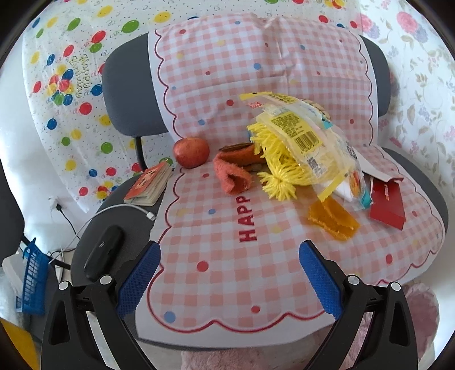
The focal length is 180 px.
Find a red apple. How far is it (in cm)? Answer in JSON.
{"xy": [191, 152], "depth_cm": 35.5}
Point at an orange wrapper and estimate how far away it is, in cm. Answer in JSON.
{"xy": [333, 219], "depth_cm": 20.4}
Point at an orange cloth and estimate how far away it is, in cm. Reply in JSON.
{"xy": [233, 176], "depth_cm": 25.7}
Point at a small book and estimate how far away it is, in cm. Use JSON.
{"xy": [149, 184], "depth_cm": 30.5}
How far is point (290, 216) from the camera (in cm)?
22.6
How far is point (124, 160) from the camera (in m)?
0.54
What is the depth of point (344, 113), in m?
0.35
